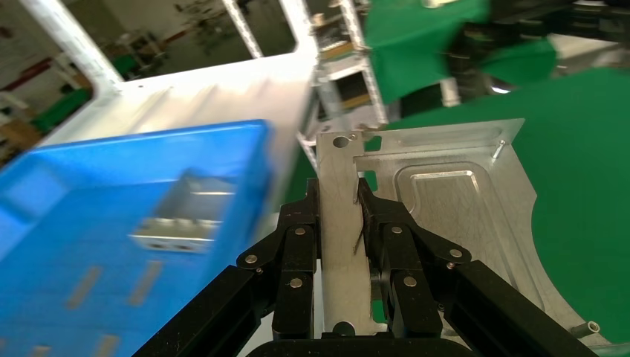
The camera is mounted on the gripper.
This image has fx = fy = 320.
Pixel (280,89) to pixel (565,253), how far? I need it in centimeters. ~48.8 cm
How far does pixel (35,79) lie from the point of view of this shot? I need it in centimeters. ~336.9 cm
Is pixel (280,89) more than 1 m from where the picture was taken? no
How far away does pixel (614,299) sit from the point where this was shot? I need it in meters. ~0.387 m
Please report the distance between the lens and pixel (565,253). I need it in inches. ~17.4 in
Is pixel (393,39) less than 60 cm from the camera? no
